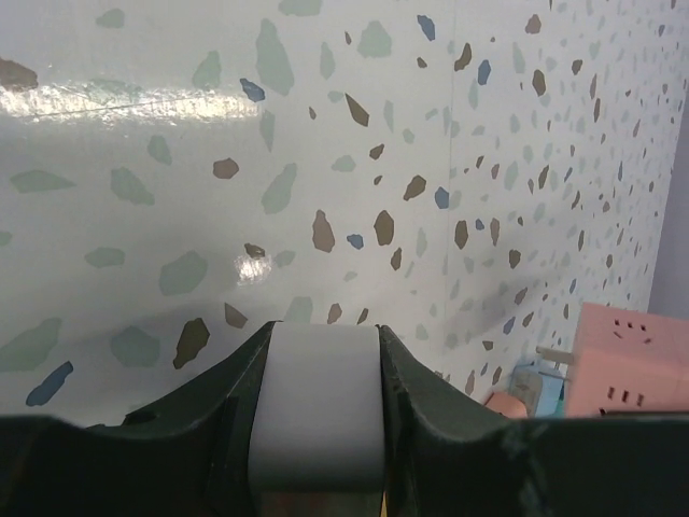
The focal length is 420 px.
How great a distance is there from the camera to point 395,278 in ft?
0.77

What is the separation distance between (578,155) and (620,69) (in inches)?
4.14

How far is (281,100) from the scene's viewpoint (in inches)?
6.64

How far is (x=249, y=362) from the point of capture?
0.10m

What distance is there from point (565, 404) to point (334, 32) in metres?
0.23

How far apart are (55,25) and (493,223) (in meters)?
0.26

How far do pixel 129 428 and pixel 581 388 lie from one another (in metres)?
0.24

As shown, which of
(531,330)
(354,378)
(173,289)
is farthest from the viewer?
(531,330)

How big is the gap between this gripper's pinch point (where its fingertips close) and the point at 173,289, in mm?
60

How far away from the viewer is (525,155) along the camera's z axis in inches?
11.97

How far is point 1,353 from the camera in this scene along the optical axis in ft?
0.41

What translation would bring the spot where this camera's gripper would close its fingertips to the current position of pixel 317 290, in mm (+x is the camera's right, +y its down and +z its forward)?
(-8, -11, 51)

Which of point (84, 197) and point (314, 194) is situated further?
point (314, 194)

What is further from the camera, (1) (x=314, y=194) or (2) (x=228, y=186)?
(1) (x=314, y=194)

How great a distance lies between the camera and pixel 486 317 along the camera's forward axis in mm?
311

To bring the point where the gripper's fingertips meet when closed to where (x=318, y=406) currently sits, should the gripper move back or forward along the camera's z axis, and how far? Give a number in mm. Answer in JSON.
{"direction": "back", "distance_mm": 48}

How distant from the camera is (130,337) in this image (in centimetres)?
14.8

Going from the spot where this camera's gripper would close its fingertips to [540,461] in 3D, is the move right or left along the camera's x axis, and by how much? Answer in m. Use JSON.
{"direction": "right", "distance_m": 0.023}

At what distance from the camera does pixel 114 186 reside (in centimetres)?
13.6

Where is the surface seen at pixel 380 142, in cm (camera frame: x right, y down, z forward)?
(1.4, -5.9, 20.8)

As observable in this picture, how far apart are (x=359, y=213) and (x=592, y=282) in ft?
1.16

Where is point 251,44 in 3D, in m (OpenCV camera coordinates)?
(-0.038, -0.081, 0.156)

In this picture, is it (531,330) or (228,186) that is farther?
(531,330)

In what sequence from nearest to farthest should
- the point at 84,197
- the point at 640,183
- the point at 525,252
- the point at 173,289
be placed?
the point at 84,197
the point at 173,289
the point at 525,252
the point at 640,183

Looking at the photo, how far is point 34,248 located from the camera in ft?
0.41

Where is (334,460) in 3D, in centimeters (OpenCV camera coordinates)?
(-0.4, 4.4, 9.2)

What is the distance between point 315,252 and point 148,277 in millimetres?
74
